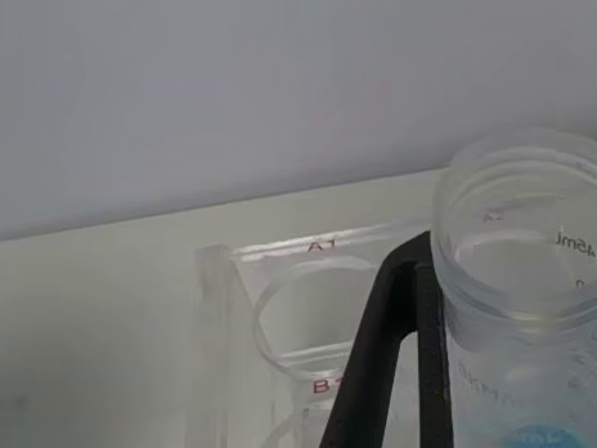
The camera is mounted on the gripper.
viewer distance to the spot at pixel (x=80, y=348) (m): 0.298
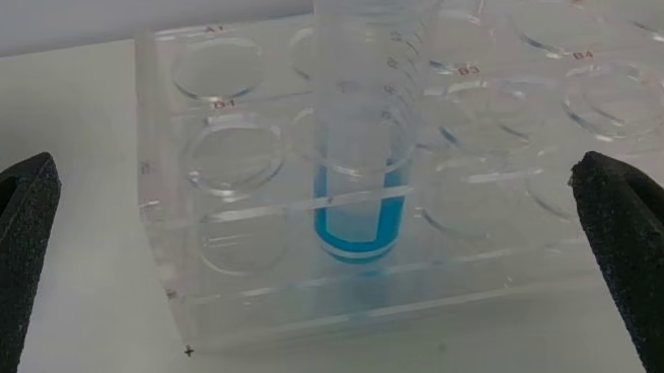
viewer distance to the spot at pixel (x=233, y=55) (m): 0.212
